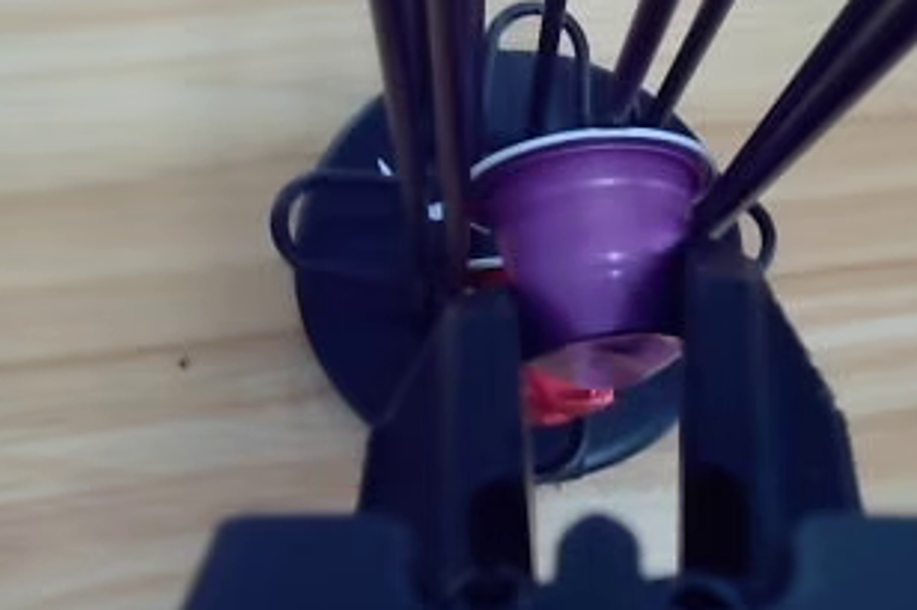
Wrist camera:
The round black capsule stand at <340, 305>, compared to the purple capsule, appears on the left side in the image.
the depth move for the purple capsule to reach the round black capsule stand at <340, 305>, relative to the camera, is farther
